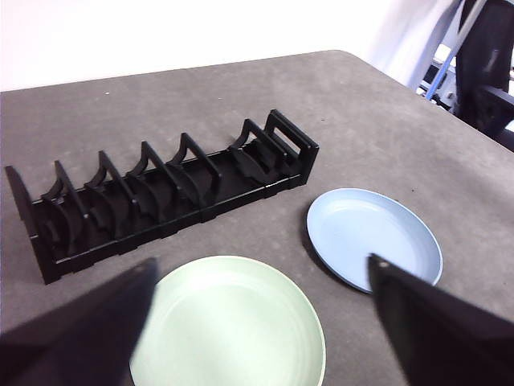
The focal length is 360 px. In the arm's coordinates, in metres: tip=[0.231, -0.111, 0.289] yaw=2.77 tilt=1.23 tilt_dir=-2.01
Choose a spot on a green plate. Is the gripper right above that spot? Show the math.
Green plate: pixel (228, 322)
Where the gripper would land: below the picture
Error right in the picture ≈ 0.010 m
Error up in the picture ≈ 0.135 m
Picture right, in the arm's axes = (cos(yaw), sin(yaw)) = (cos(2.77), sin(2.77)) = (-0.932, 0.363)
Picture up, in the arm's axes = (-sin(yaw), cos(yaw)) = (-0.363, -0.932)
Move = error right × picture right + error up × picture up = 0.010 × (-0.932, 0.363) + 0.135 × (-0.363, -0.932) = (-0.058, -0.122) m
Goal = tip + move = (0.231, -0.111) + (-0.058, -0.122) = (0.173, -0.233) m
Length of the move = √((-0.058)² + (-0.122)²) = 0.135 m
Lined up (within 0.02 m)? 0.135 ≥ 0.02, so no
